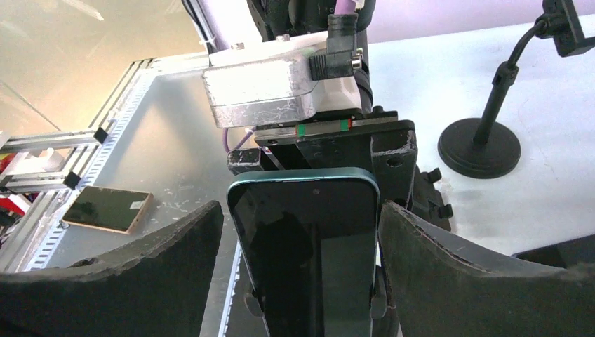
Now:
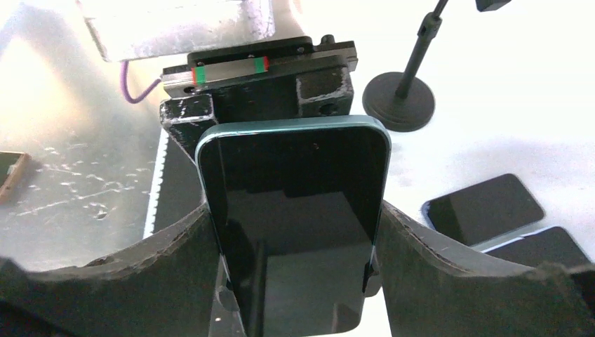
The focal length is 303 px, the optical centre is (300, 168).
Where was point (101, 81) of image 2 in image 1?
[207, 135]
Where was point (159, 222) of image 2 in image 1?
[245, 256]
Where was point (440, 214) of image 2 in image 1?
hidden
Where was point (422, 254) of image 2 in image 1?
on the gripper
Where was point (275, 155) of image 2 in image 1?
moved
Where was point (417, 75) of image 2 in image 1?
[498, 121]
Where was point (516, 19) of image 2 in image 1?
out of view
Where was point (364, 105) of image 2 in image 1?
[440, 152]
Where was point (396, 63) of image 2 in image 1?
[475, 109]
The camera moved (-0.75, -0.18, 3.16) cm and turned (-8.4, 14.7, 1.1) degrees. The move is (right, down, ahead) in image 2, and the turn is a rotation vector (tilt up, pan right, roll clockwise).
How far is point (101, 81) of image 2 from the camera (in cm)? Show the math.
Same point in image 1: (207, 135)
Lens distortion: small
Corrected for the turn = (207, 135) rotated by (8.4, -14.7, -1.1) degrees = (107, 84)
Disparity in x = 107 - 101 = 6 px, too small to triangulate
Depth ≈ 49.9 cm
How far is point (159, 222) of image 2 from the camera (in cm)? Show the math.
Same point in image 1: (245, 256)
Lens distortion: small
Corrected for the turn = (245, 256) rotated by (8.4, -14.7, -1.1) degrees = (163, 216)
Disparity in y = 216 - 222 = -6 px, too small to triangulate
Depth ≈ 38.2 cm
